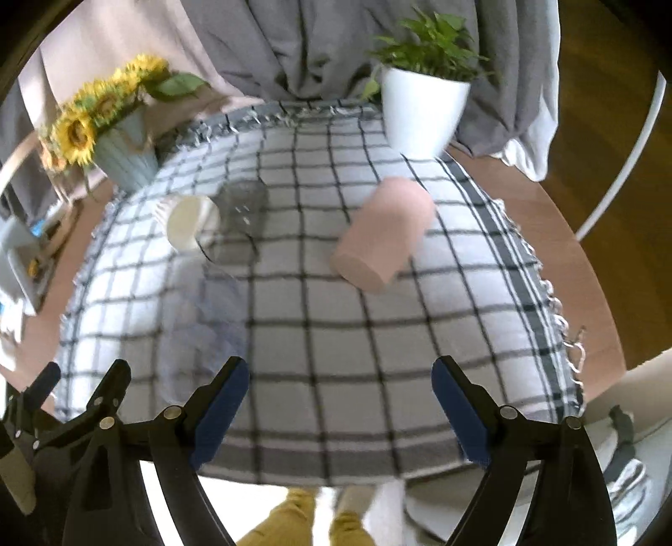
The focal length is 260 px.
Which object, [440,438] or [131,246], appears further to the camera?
[131,246]

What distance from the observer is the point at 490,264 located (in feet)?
0.87

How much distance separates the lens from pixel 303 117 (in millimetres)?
416

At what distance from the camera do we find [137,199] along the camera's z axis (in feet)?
1.26

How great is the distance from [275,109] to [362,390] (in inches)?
19.47

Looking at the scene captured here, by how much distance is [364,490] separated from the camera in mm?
169

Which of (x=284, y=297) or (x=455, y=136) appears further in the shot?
(x=455, y=136)

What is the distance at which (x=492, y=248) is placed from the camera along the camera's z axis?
276 mm

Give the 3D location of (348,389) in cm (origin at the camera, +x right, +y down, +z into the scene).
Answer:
(1.1, 9.2, 21.4)

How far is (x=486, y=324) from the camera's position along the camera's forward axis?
231mm

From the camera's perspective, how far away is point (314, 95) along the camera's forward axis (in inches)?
14.85

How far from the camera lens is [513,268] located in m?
0.26

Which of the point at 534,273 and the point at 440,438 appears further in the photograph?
the point at 534,273

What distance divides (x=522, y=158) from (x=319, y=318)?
48.6 cm

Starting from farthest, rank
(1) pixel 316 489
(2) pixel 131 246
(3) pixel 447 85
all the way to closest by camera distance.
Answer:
1. (2) pixel 131 246
2. (3) pixel 447 85
3. (1) pixel 316 489

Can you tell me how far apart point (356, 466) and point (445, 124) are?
0.44 meters

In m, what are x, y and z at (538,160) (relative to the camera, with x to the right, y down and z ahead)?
(0.383, -0.237, 0.324)

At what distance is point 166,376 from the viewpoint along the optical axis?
237mm

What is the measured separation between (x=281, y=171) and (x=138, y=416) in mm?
410

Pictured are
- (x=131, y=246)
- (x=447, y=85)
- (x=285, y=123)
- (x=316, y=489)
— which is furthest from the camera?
(x=285, y=123)

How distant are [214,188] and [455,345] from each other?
1.357ft

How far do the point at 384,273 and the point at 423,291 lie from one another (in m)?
0.06

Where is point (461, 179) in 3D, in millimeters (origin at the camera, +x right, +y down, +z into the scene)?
(197, -167, 341)
